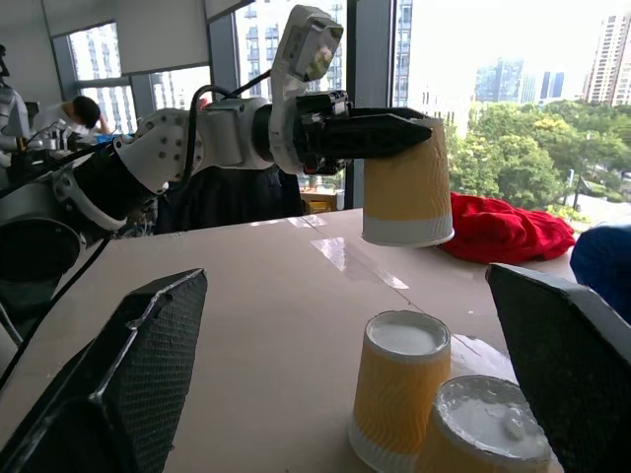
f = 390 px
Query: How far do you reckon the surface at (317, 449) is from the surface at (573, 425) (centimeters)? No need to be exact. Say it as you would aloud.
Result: Twenty-three centimetres
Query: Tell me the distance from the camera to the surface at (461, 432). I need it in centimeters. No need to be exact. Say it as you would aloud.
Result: Seventeen centimetres
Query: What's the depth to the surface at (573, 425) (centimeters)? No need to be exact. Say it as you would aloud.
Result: Seven centimetres
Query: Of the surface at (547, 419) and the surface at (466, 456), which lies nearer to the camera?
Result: The surface at (547, 419)
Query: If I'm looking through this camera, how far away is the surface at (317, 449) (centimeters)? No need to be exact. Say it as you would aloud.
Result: Twenty-six centimetres
